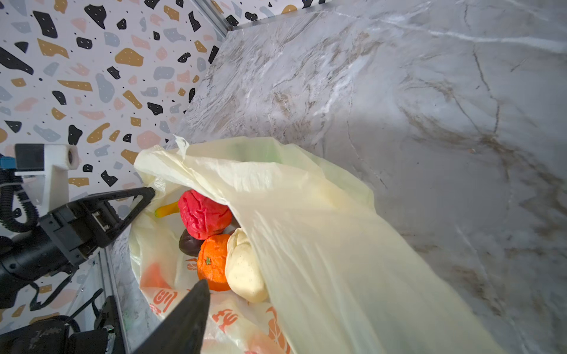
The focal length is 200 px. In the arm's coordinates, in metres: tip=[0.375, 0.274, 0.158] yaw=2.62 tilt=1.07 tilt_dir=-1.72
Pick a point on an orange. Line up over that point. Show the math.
Orange: pixel (211, 262)
Spot straight below the gripper: (356, 291)
Error right in the picture ≈ -0.157 m
Error up in the picture ≈ 0.028 m
Picture right, in the arm's axes = (cos(yaw), sin(yaw)) = (cos(2.62), sin(2.62)) = (-0.867, 0.498)
Picture up, in the arm's axes = (-sin(yaw), cos(yaw)) = (-0.498, -0.867)
Move = error right × picture right + error up × picture up = -0.157 × (-0.867, 0.498) + 0.028 × (-0.498, -0.867) = (0.122, -0.102) m
Goal = tip + move = (0.375, 0.274) + (0.122, -0.102) = (0.497, 0.172) m
Distance to move = √(0.122² + (-0.102)²) = 0.159 m
Lined up to begin with (within 0.02 m)? 0.159 ≥ 0.02, so no
